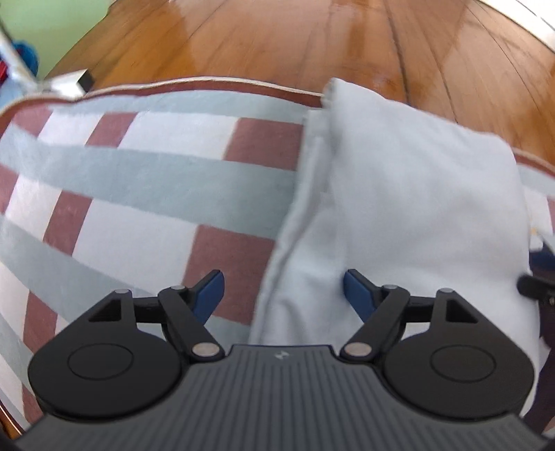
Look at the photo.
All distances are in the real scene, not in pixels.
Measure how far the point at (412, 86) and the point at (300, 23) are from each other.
about 20.2 cm

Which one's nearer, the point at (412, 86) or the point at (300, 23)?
the point at (412, 86)

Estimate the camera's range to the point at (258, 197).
about 20.2 cm

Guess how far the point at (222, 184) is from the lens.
about 20.9 cm

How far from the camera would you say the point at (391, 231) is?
about 15.4 cm

